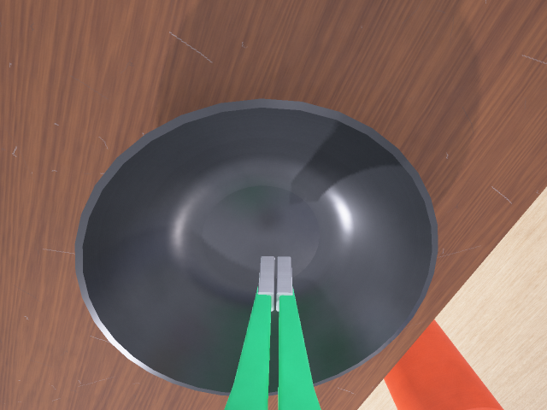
**How far away from the viewer does the surface at (74, 324) sit? Reply in plain English.**
Its depth is about 19 centimeters.

**Find the depth of the bowl at pixel (243, 206). Reply in plain English.**
Maybe 16 centimeters.

**Quick one: depth of the surface at (340, 221)? Reply in plain English.**
17 centimeters or so.

**is the surface at (167, 242) nearer to camera compared to the surface at (361, 58)
(Y/N)**
N

**The bowl at pixel (243, 206) to the surface at (74, 324), how far? Reply in plain English.**
My estimate is 14 centimeters.

**The surface at (67, 32): less than 24 centimeters from camera? (Y/N)**
Y

**Quick one: depth of the surface at (496, 107)? Reply in plain English.**
Maybe 16 centimeters.

